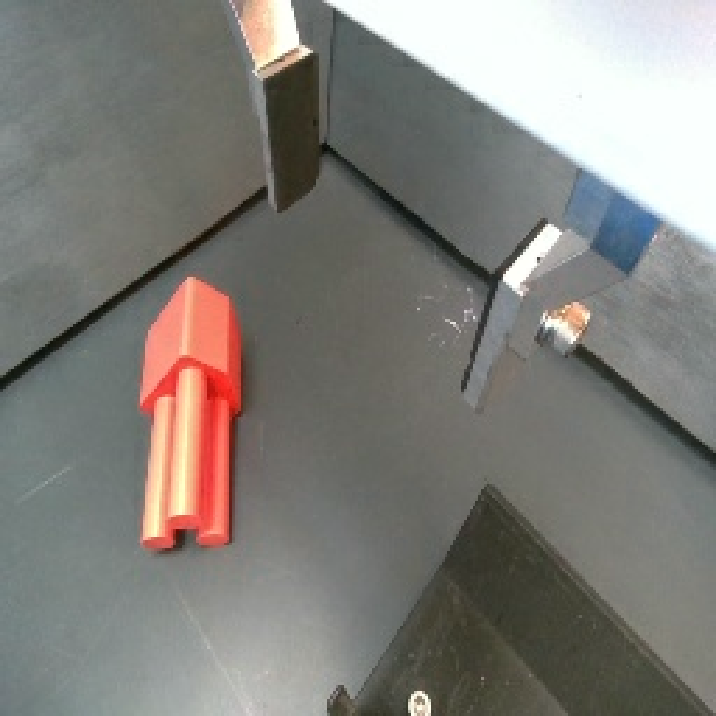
Question: Depth to the surface at (471,585), please. In inches, please. Roughly is fine.
Answer: 8

Question: Depth to the surface at (647,230), please. In inches, please. Roughly is fine.
Answer: 3

Question: Depth to the surface at (566,678), please. In inches, please. Roughly is fine.
Answer: 8

